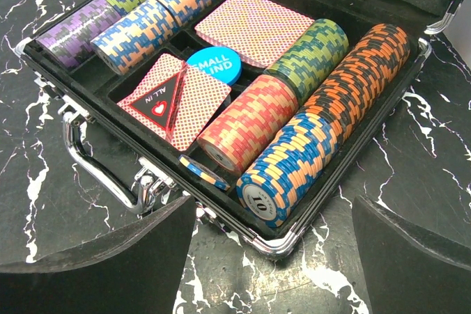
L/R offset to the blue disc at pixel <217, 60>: Left by 0.05 m
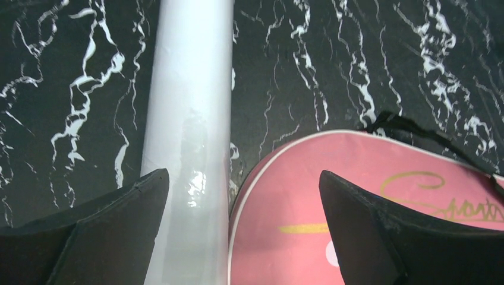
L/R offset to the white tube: Left by 0.04 m
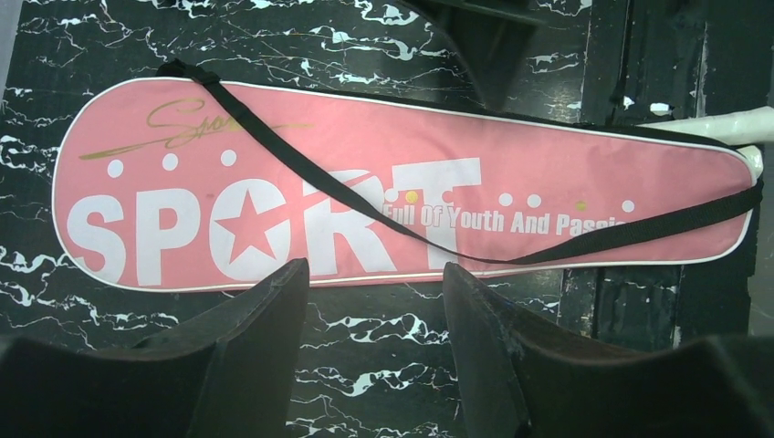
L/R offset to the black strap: Right by 0.28 m
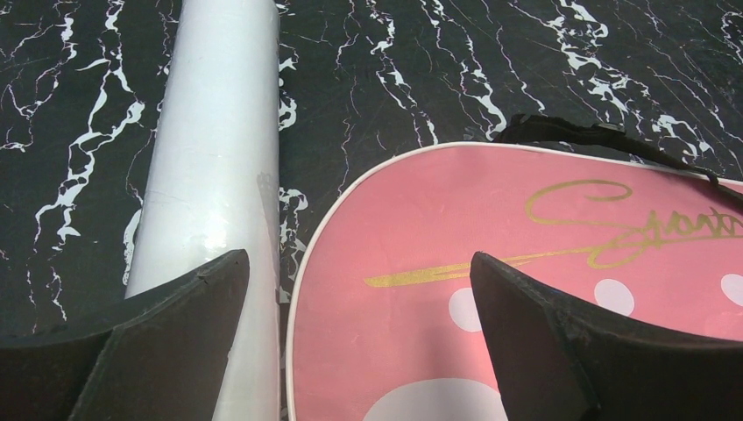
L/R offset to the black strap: Right by 0.12 m
